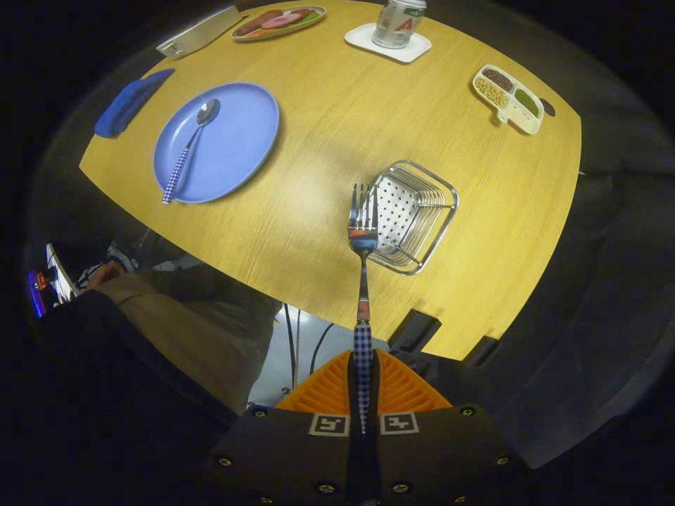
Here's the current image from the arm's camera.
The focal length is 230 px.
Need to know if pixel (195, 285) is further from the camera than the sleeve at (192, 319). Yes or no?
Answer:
yes
